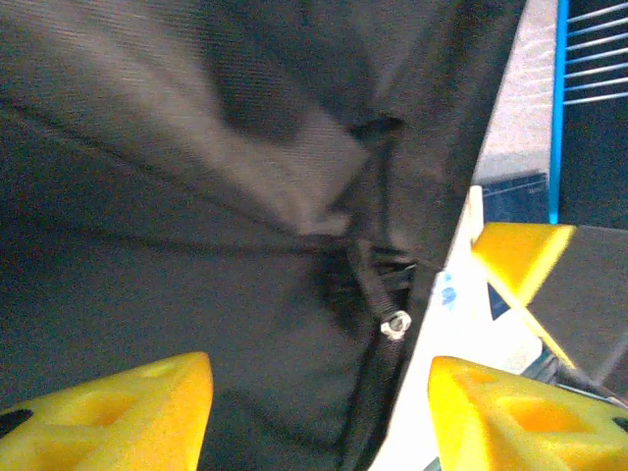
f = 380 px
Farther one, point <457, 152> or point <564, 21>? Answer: Point <564, 21> is further away.
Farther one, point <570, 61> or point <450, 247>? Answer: Point <570, 61> is further away.
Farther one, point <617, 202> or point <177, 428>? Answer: Point <617, 202> is further away.
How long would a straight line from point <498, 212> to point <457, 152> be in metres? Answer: About 0.206 m, straight-line.
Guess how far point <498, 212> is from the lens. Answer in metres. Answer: Point <498, 212> sits about 0.378 m away.
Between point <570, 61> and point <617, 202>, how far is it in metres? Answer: I get 0.208 m.
